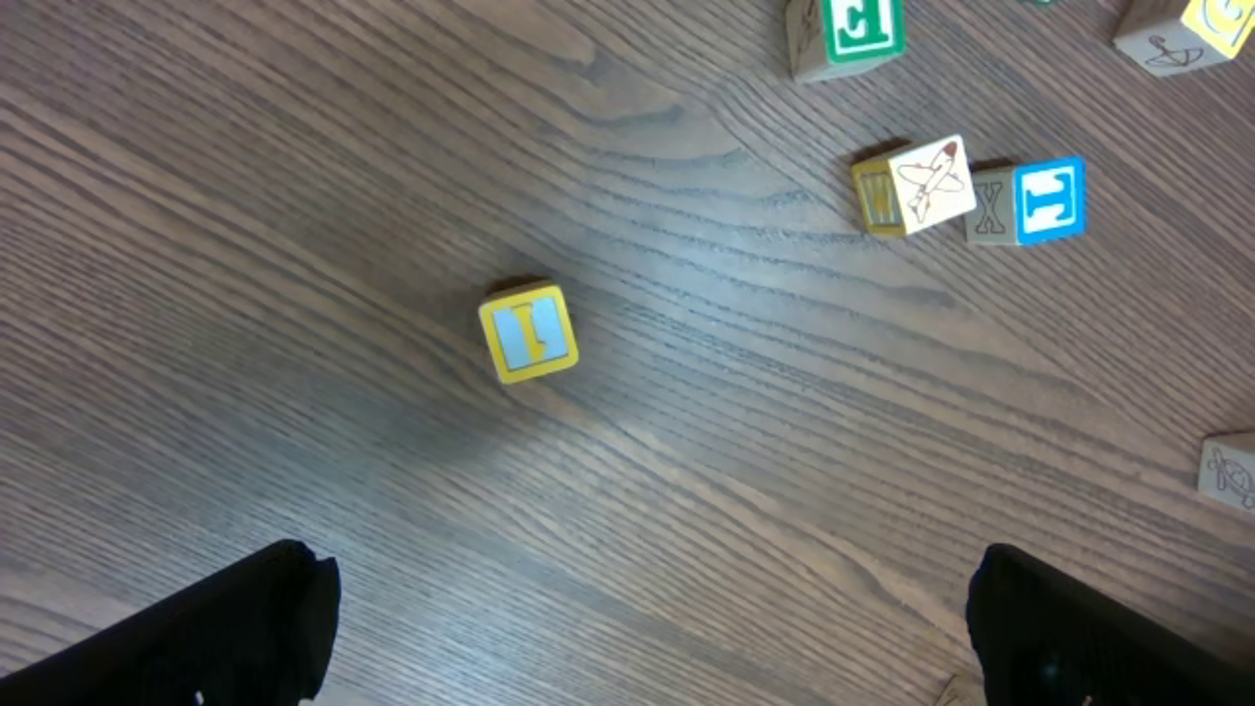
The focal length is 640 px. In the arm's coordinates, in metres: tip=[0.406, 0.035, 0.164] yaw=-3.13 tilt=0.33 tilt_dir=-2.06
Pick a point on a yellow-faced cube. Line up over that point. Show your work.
Yellow-faced cube: at (524, 320)
Where the gripper would land: (561, 368)
Gap right in the image ≈ -0.015 m
Gap up in the image ≈ 0.024 m
Image right, in the arm's axes = (cos(yaw), sin(yaw)) = (cos(-3.13), sin(-3.13)) = (-1.000, -0.012)
Image up, in the arm's axes = (-sin(yaw), cos(yaw)) = (0.012, -1.000)
Move = gap right × image right + gap up × image up = -0.015 × (-1.000, -0.012) + 0.024 × (0.012, -1.000) = (0.015, -0.024) m
New position = tip + move = (0.406, 0.035) + (0.015, -0.024) = (0.421, 0.011) m
Distance to move = √(0.015² + (-0.024)²) = 0.028 m
Lined up before the move (within 0.02 m)? 0.028 ≥ 0.02, so no
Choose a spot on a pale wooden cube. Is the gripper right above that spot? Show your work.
Pale wooden cube: at (1226, 467)
Where the gripper would land: (561, 368)
Gap right in the image ≈ 0.316 m
Gap up in the image ≈ -0.051 m
Image right, in the arm's axes = (cos(yaw), sin(yaw)) = (cos(-3.13), sin(-3.13)) = (-1.000, -0.012)
Image up, in the arm's axes = (-sin(yaw), cos(yaw)) = (0.012, -1.000)
Move = gap right × image right + gap up × image up = 0.316 × (-1.000, -0.012) + (-0.051) × (0.012, -1.000) = (-0.317, 0.047) m
New position = tip + move = (0.406, 0.035) + (-0.317, 0.047) = (0.089, 0.082) m
Distance to move = √((-0.317)² + 0.047²) = 0.320 m
Lined up (within 0.02 m)? 0.320 ≥ 0.02, so no
